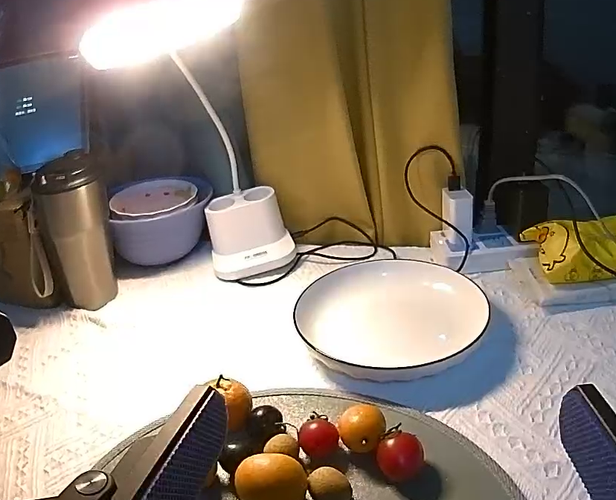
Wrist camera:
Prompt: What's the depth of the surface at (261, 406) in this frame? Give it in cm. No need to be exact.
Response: About 32 cm.

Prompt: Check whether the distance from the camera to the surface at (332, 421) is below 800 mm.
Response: Yes.

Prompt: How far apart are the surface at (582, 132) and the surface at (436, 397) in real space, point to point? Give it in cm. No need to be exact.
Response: About 43 cm.

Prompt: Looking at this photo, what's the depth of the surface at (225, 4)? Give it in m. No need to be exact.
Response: About 0.37 m.

